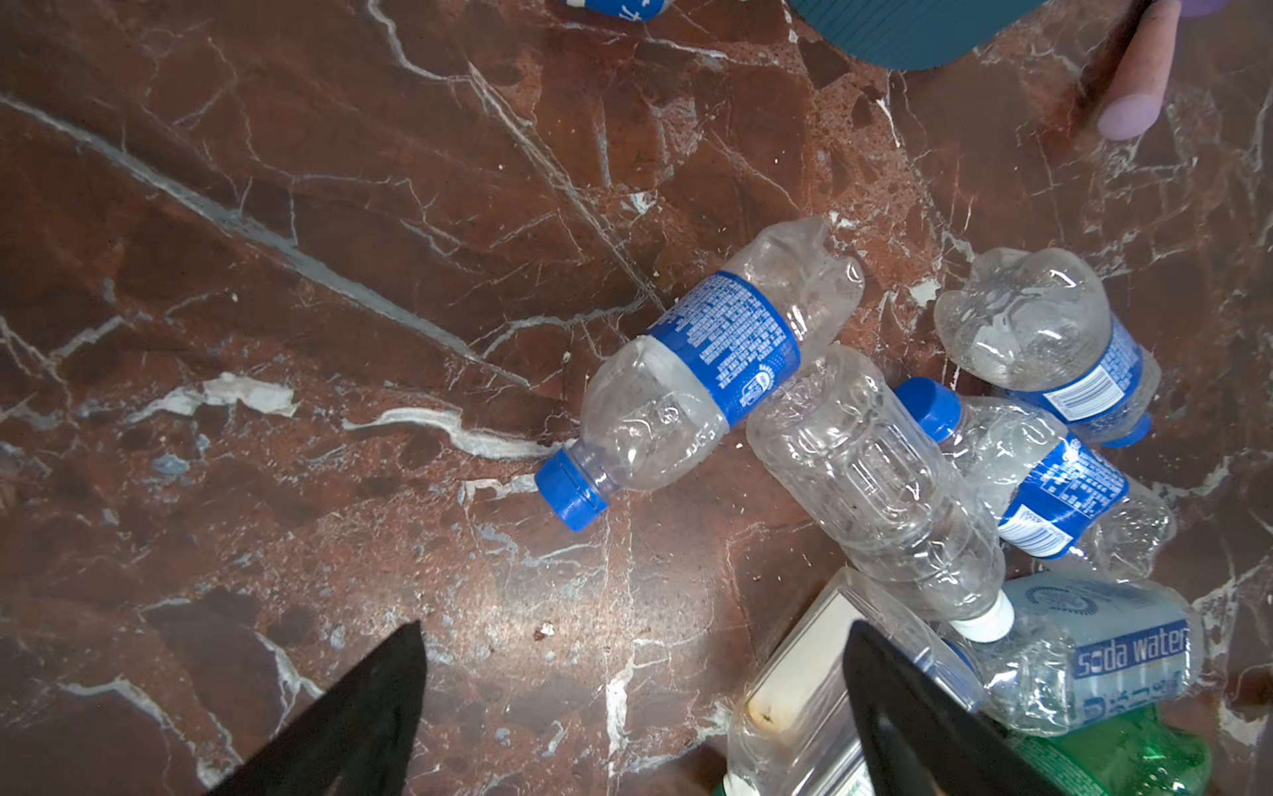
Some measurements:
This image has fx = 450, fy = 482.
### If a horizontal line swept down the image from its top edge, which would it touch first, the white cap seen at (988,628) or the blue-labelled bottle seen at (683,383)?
The blue-labelled bottle

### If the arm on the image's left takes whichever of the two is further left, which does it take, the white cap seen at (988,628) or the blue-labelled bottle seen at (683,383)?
The blue-labelled bottle

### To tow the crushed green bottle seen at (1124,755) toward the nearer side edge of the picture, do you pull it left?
No

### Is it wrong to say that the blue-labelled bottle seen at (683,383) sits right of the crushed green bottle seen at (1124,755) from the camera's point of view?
Yes

